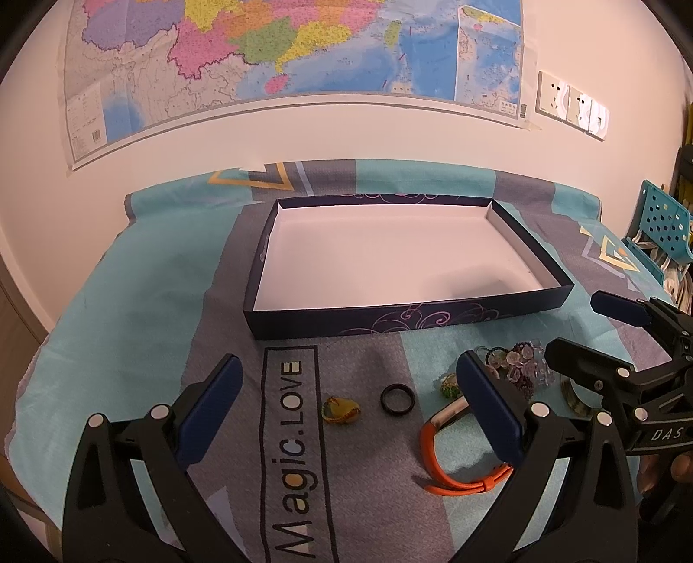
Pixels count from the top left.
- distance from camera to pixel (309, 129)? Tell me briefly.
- Maybe 36.1 cm.
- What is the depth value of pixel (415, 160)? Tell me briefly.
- Roughly 40.2 cm from the viewpoint.
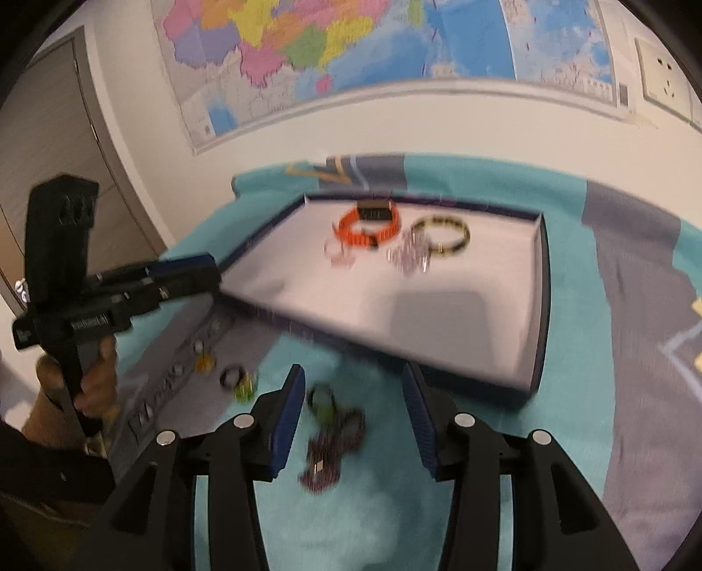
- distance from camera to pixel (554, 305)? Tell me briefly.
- Maybe 16.5 cm.
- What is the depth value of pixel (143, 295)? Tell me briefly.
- Roughly 12.0 cm from the viewpoint.
